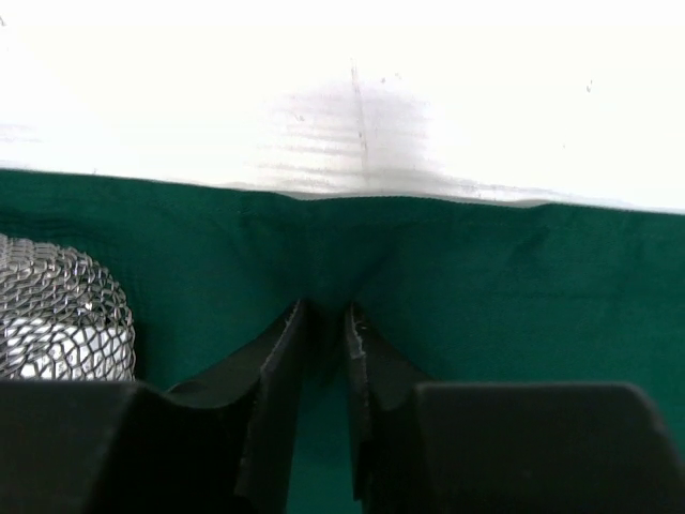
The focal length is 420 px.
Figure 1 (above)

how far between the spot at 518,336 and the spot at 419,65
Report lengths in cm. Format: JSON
{"estimate_cm": 9.6}
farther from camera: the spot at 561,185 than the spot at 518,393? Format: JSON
{"estimate": true}
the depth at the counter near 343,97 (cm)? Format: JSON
{"estimate_cm": 13.9}
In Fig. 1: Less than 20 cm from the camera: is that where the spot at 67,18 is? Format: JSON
{"estimate": true}
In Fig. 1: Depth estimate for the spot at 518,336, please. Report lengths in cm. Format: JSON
{"estimate_cm": 14.4}
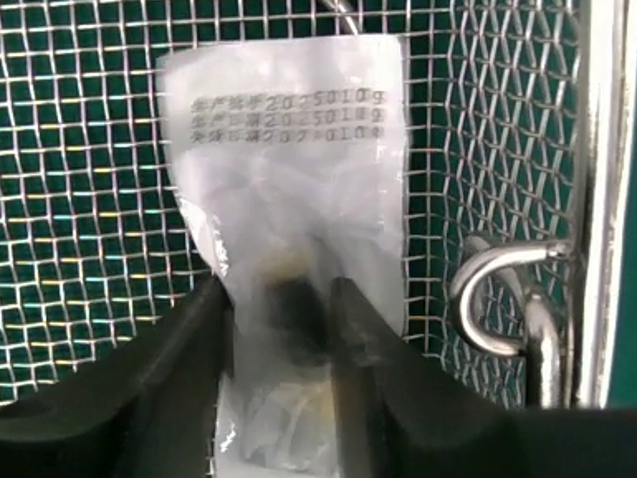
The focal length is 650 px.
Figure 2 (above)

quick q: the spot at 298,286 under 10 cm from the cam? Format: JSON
{"estimate": false}
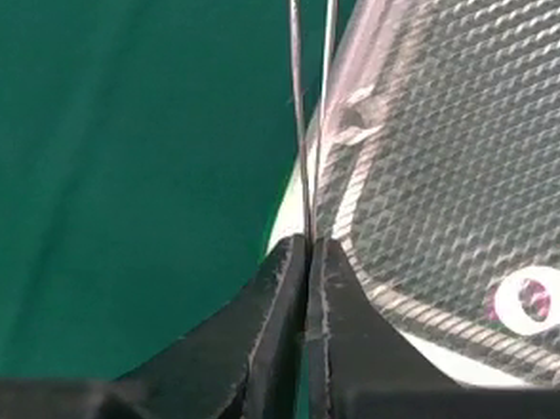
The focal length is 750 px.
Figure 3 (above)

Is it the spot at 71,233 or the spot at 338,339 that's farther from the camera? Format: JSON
{"estimate": "spot at 71,233"}
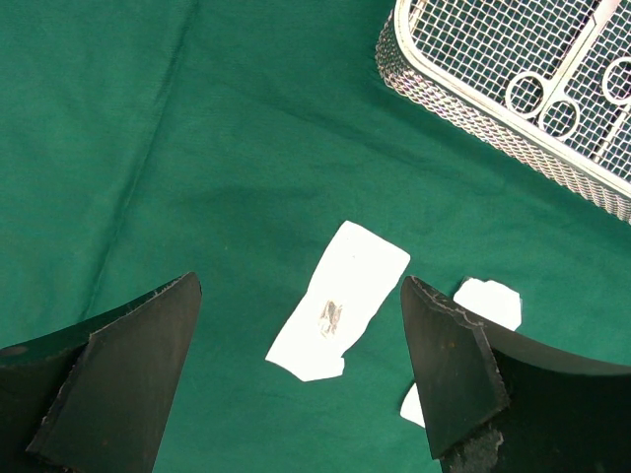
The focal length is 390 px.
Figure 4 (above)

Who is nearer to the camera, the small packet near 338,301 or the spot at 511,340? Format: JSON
{"estimate": "spot at 511,340"}
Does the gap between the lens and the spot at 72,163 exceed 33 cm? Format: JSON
{"estimate": false}
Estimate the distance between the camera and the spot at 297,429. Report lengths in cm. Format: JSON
{"estimate_cm": 27.8}
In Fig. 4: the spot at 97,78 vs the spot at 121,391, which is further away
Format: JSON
{"estimate": "spot at 97,78"}
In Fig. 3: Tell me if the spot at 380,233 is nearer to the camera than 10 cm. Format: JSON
{"estimate": false}
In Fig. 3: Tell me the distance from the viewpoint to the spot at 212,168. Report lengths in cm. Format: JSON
{"estimate_cm": 34.0}
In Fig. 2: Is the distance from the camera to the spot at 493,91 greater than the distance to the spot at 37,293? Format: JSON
{"estimate": false}
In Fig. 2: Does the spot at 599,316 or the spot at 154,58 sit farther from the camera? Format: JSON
{"estimate": "spot at 154,58"}
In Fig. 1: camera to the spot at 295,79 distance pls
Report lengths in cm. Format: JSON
{"estimate_cm": 13.9}
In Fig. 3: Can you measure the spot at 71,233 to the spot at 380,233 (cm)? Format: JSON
{"estimate_cm": 13.8}
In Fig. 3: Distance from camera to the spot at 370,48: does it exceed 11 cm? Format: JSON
{"estimate": true}
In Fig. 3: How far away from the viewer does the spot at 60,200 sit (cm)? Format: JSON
{"estimate_cm": 34.4}
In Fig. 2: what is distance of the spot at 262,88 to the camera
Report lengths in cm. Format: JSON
{"estimate_cm": 12.8}
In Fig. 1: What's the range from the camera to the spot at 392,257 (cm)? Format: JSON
{"estimate_cm": 14.3}
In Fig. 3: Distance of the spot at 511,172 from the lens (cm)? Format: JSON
{"estimate_cm": 32.7}
